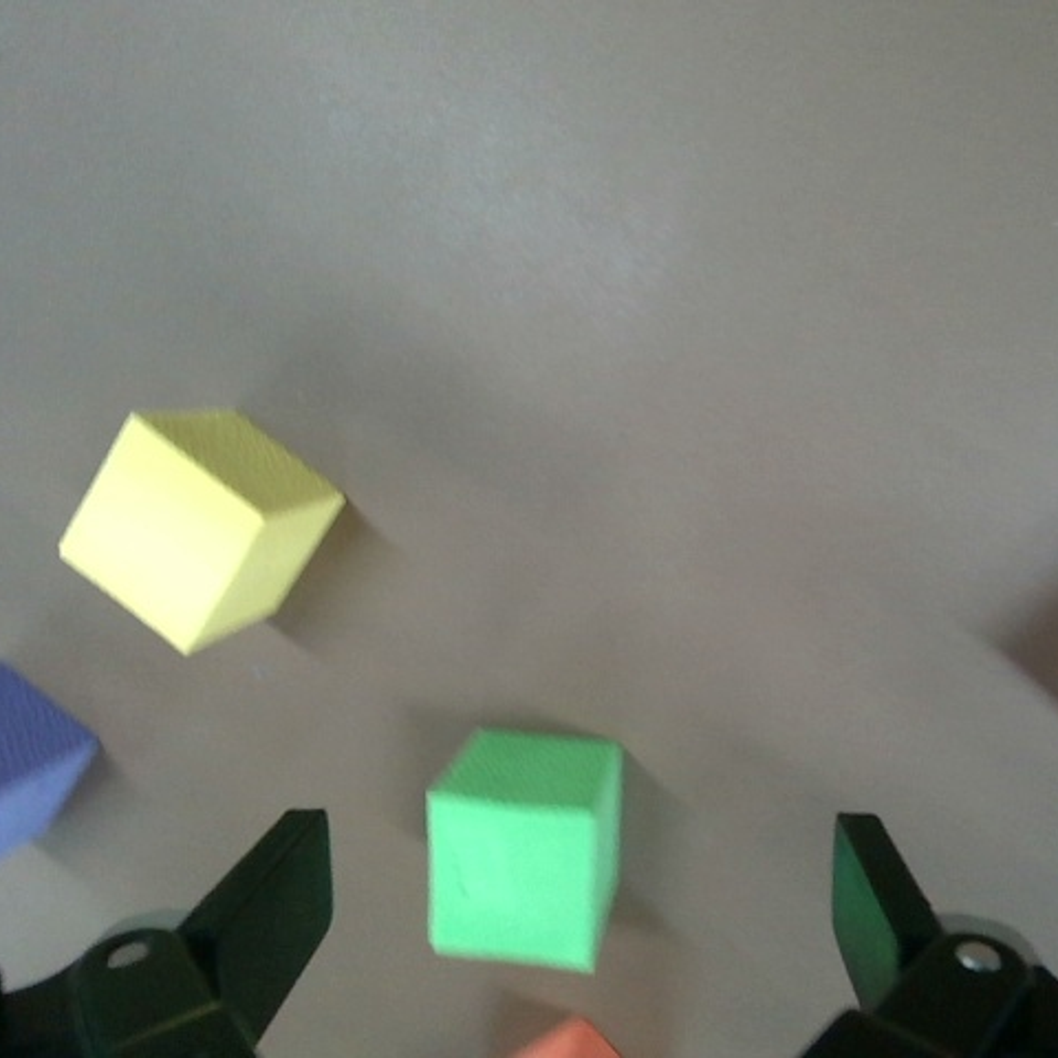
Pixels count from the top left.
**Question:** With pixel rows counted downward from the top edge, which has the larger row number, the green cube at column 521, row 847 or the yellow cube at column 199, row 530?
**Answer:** the green cube

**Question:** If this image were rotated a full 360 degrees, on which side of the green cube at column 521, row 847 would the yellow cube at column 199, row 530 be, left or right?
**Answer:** left

